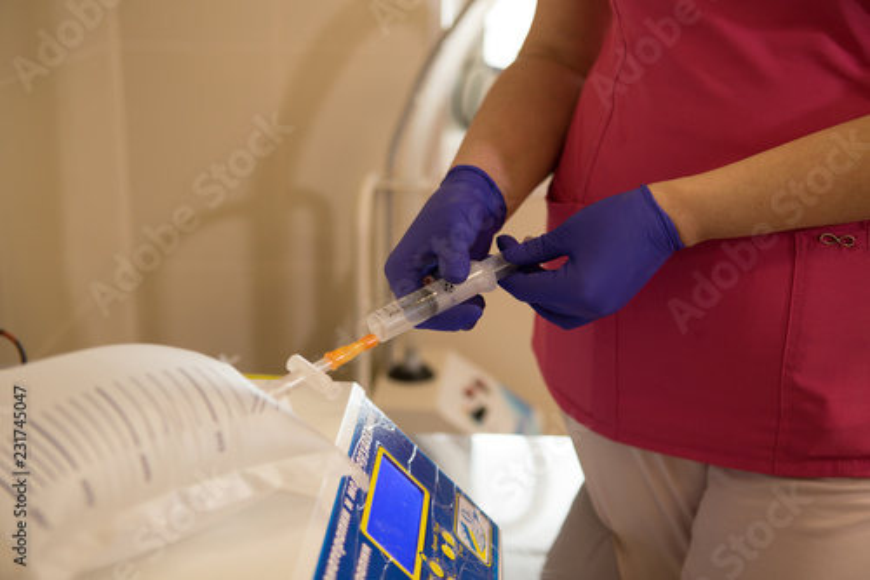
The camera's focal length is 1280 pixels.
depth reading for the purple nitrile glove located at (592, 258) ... 914mm.
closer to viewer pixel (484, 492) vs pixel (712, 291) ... Pixel (712, 291).
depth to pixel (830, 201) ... 860mm.
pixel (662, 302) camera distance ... 947mm.
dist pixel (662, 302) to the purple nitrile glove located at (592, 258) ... 72mm.
